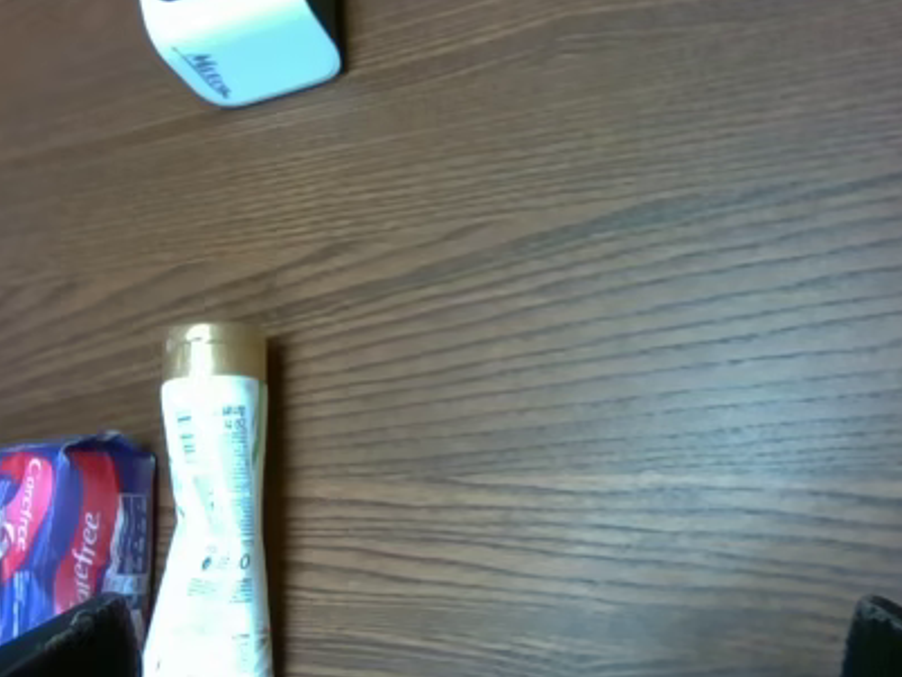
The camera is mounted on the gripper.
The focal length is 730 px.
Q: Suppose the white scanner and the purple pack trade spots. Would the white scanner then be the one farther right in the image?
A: no
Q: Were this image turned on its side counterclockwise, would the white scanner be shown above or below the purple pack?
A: above
